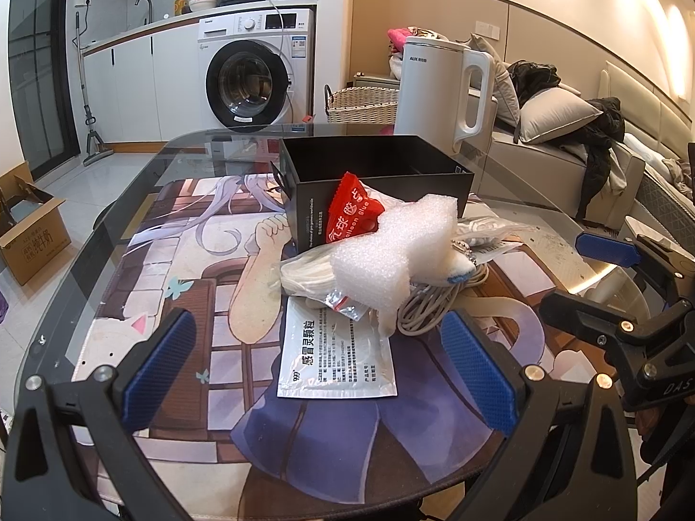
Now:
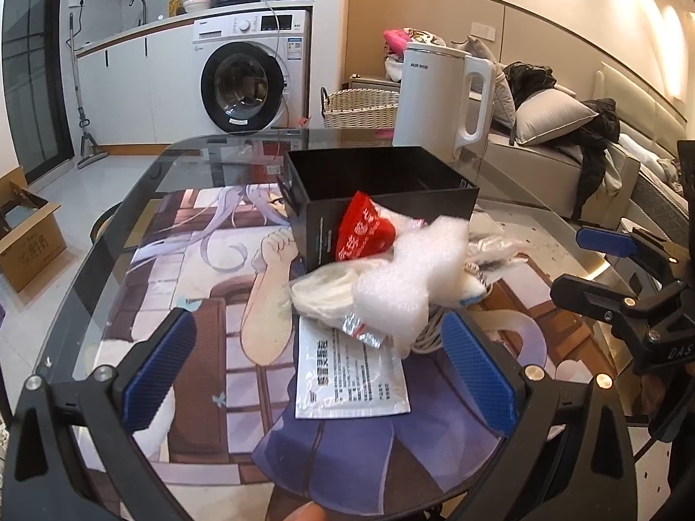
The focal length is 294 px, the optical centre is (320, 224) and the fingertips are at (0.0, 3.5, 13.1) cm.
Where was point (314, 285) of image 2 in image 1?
[302, 263]
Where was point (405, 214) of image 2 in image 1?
[396, 197]
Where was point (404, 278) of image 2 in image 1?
[387, 252]
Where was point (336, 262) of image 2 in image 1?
[327, 243]
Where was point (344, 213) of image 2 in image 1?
[334, 194]
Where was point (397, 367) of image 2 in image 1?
[385, 348]
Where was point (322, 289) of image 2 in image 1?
[309, 266]
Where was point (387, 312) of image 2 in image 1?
[370, 287]
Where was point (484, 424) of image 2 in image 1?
[479, 416]
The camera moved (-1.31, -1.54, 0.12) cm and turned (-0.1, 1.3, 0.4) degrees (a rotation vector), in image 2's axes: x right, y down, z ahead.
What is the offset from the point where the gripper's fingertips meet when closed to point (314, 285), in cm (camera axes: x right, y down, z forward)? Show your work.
Match in image 1: (302, 263)
Lens distortion: small
With the camera's turn undone = (302, 263) rotated by (0.1, -1.3, -0.4) degrees = (296, 263)
Disparity in y = 263 − 285 = -22 px
Pixels from centre = 263 − 224 = 39 px
Depth = (focal length × move down − pixels from centre × move ahead) / disparity = (294 × (-1.54) − 39 × 0.12) / (-22) = (-452.76 − 4.68) / (-22) = -457.44 / (-22) = 20.8 cm
Right of the camera = (x − centre x) × depth / focal length = (314 − 320) × 20.8 / 294 = -0.4 cm
Down from the camera = (y − centre y) × depth / focal length = (285 − 224) × 20.8 / 294 = 4.3 cm
From the fingertips = (right, down, depth) − fingertips = (-0.4, 4.3, 20.8) − (0.0, 3.5, 13.1) = (-0.4, 0.8, 7.7) cm
Between the fingers? no
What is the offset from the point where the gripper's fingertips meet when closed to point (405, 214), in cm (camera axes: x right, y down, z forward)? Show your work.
Match in image 1: (396, 197)
Lens distortion: small
With the camera's turn undone = (396, 197) rotated by (0.1, -1.3, -0.4) degrees = (389, 196)
Disparity in y = 196 − 214 = -18 px
Pixels from centre = 196 − 224 = -28 px
Depth = (focal length × move down − pixels from centre × move ahead) / disparity = (294 × (-1.54) − (-28) × 0.12) / (-18) = (-452.76 − (-3.36)) / (-18) = -449.4 / (-18) = 25.0 cm
Right of the camera ≈ 7.5 cm
Down from the camera ≈ -0.9 cm
From the fingertips = (right, down, depth) − fingertips = (7.5, -0.9, 25.0) − (0.0, 3.5, 13.1) = (7.5, -4.4, 11.9) cm
Between the fingers? no
